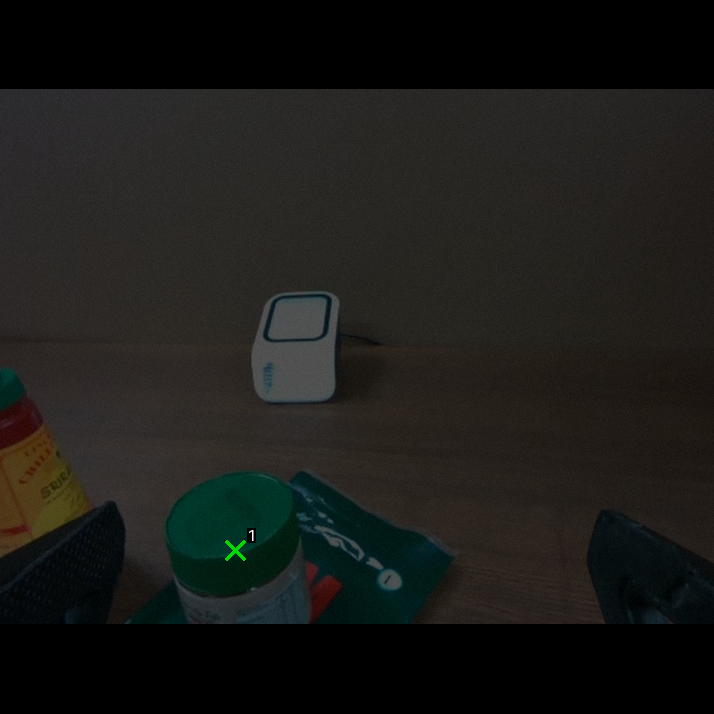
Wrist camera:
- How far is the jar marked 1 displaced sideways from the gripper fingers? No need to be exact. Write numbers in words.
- Left six centimetres.
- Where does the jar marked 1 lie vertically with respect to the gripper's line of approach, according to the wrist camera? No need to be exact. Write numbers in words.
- Down ten centimetres.
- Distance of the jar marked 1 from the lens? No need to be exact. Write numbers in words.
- Twenty-two centimetres.
